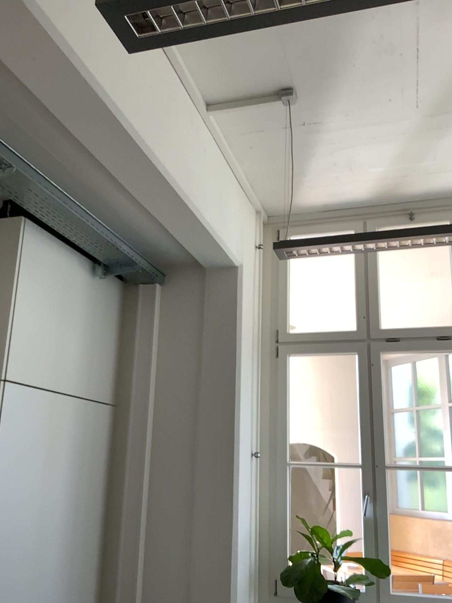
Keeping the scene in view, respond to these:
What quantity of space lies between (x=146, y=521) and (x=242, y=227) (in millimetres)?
1904

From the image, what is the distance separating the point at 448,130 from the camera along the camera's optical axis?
125 inches

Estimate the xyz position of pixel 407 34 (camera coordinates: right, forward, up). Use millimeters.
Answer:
(758, 2482, 1116)

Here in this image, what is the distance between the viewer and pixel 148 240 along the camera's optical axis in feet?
11.2

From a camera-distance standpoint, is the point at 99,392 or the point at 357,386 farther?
the point at 357,386

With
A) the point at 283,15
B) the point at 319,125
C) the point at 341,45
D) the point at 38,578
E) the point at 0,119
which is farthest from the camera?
the point at 319,125

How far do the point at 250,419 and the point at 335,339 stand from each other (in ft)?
2.67

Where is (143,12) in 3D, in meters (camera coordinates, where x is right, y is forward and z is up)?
(-0.17, 1.21, 0.59)

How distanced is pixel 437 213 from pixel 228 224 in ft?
4.87

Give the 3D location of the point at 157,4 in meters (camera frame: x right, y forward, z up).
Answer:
(-0.14, 1.18, 0.59)

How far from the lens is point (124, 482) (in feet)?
11.7

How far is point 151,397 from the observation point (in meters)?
3.66

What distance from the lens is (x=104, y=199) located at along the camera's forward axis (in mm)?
2968

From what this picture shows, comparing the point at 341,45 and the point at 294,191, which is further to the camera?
the point at 294,191

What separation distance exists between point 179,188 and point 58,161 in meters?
0.55

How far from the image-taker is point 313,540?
3.52 meters

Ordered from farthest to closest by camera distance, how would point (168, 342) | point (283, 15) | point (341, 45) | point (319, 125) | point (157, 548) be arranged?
1. point (168, 342)
2. point (157, 548)
3. point (319, 125)
4. point (341, 45)
5. point (283, 15)

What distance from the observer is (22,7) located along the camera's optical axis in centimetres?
168

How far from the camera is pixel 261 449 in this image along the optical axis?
149 inches

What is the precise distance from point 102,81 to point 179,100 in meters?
0.71

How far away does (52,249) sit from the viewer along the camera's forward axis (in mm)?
3152

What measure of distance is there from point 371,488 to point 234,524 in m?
0.91
